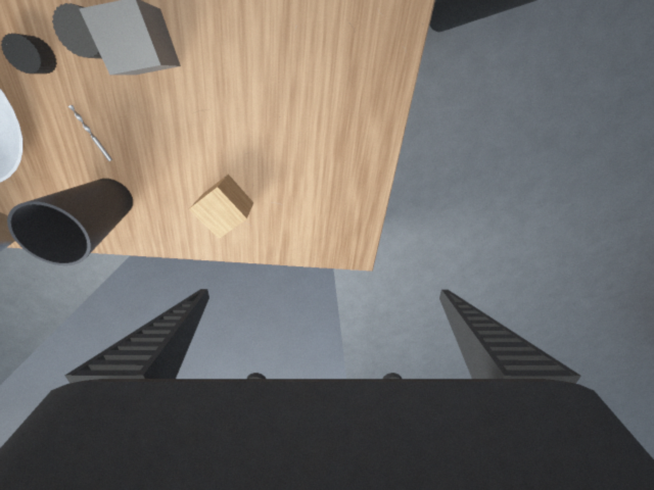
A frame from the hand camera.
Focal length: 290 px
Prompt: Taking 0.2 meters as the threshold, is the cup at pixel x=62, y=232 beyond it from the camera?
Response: Yes

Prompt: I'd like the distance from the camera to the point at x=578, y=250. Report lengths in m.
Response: The camera is 1.448 meters from the point at x=578, y=250.

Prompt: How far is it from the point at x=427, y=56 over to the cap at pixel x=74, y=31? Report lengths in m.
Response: I get 1.031 meters.

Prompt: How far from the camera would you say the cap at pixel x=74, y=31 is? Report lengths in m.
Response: 0.284 meters or so.

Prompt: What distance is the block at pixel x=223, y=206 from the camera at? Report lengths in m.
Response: It's 0.354 meters away.

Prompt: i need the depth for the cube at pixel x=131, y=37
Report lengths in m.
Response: Depth: 0.270 meters.

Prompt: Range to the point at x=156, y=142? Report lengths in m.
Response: 0.364 meters, roughly.

